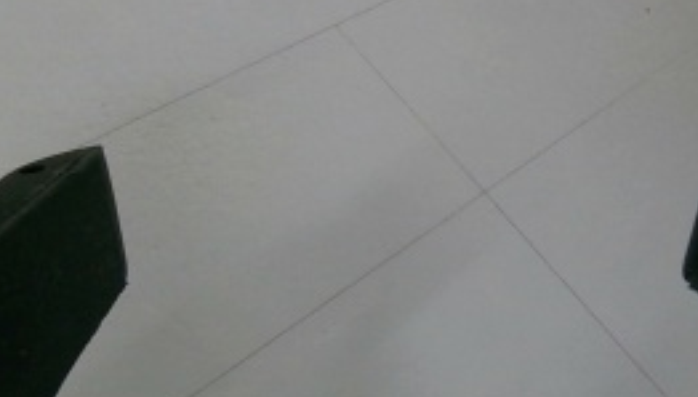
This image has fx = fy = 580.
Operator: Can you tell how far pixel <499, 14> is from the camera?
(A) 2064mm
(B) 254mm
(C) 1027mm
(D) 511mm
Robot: B
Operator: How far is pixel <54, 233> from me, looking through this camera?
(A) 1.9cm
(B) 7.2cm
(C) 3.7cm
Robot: B
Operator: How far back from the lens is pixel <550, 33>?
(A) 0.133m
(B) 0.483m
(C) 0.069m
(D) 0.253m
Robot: D
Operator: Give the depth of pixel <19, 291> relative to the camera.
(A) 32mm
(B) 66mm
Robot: B
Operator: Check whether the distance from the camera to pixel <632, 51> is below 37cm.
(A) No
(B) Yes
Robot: B
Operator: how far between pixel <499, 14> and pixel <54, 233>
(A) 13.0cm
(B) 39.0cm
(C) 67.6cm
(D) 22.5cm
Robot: D
